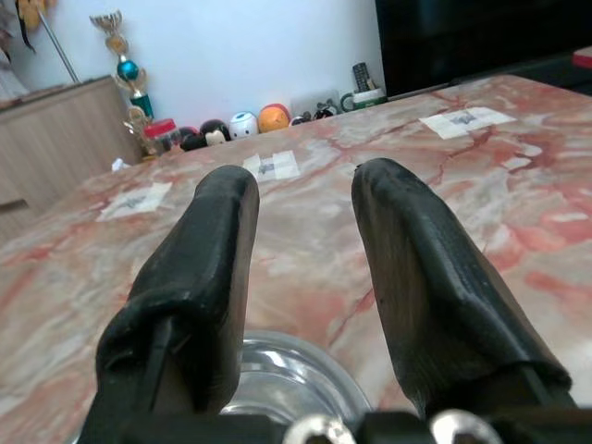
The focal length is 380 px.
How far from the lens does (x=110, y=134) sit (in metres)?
1.16

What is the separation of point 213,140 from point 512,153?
1.00 metres

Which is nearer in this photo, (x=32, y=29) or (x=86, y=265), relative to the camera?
(x=86, y=265)

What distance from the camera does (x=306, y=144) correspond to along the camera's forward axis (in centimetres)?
64.0

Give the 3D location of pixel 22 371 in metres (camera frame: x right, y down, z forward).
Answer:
(-0.220, 0.125, 0.304)

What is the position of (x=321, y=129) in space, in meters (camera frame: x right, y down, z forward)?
(0.053, -0.167, 0.701)

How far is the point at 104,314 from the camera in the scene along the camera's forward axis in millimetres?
344

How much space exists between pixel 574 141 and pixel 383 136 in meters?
0.25

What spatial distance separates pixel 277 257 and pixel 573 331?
0.753 ft

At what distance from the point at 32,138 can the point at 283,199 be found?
72.3cm

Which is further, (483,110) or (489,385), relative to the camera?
(483,110)

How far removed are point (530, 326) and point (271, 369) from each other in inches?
5.99

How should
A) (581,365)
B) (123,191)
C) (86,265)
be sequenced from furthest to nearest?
(123,191), (86,265), (581,365)

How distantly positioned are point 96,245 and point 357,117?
19.42 inches

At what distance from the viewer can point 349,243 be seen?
34.5cm

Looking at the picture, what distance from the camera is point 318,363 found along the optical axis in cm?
18.0

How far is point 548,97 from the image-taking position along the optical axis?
1.815 feet

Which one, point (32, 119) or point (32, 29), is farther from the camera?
point (32, 29)

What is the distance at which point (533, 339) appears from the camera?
0.209 ft

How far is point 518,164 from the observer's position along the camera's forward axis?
0.40 metres

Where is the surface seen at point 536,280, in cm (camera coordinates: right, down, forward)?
(16.6, 4.3, 25.2)

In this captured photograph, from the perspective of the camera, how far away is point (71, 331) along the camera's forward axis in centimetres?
33.4

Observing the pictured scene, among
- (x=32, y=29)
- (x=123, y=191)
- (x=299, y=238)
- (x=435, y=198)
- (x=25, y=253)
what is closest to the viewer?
(x=435, y=198)
